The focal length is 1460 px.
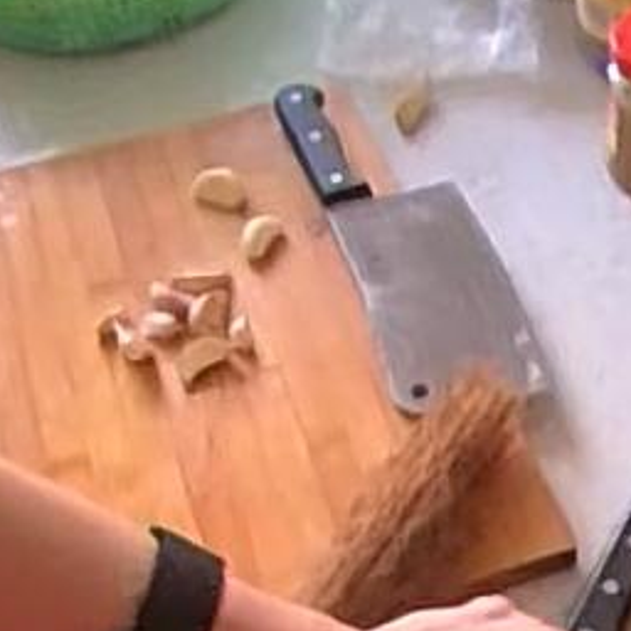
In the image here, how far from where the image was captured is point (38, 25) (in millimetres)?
1022

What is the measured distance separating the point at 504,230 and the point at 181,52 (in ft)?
0.98

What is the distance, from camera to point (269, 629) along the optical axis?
1.505ft

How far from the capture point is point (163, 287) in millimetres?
849

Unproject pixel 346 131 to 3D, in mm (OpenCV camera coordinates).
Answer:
(20, -119, 944)

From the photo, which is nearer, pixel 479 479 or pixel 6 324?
pixel 479 479

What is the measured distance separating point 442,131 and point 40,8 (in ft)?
0.94

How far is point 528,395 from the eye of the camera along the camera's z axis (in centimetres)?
77.3

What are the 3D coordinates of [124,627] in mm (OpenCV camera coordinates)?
(-58, 94, 450)

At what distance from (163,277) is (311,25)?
0.28 meters

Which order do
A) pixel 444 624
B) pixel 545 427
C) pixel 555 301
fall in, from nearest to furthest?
1. pixel 444 624
2. pixel 545 427
3. pixel 555 301

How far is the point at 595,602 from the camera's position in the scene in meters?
0.69

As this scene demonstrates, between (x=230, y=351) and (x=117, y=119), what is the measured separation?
34.7 centimetres

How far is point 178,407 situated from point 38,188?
8.61 inches

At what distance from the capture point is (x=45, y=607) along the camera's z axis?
0.45 metres

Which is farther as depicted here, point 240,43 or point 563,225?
point 240,43

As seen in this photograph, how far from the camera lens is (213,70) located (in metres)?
1.06

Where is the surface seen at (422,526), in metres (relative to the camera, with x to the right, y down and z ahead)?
(0.052, 0.101, 0.704)

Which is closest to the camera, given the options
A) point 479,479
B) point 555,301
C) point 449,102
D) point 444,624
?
point 444,624

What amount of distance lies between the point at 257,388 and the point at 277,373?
0.55 inches

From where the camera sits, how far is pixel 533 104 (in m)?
0.98

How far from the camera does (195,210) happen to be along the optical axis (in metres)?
0.90

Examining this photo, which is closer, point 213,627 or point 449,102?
point 213,627
